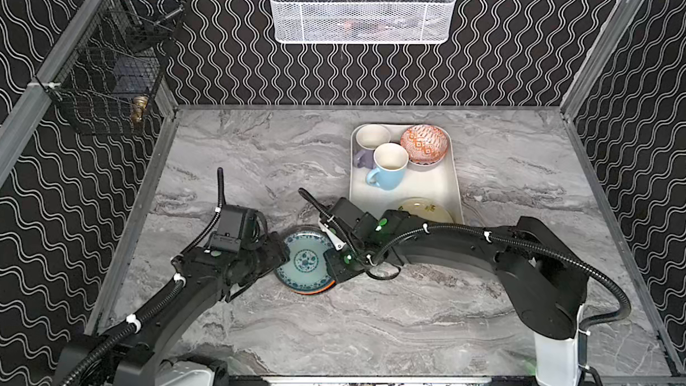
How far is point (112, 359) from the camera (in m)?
0.447
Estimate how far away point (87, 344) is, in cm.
43.3
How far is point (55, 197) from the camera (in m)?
0.786
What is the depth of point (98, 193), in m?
0.923
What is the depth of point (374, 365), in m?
0.802
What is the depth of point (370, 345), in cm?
82.6
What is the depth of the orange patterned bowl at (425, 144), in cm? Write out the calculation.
Opposite edges: (402, 144), (448, 144)
Actual size: about 11.4 cm
Apparent size = 448 - 402 = 46 px
Focal length: about 420 px
Depth = focal length * actual size / apparent size = 420 * 11.4 / 46 = 104.1 cm
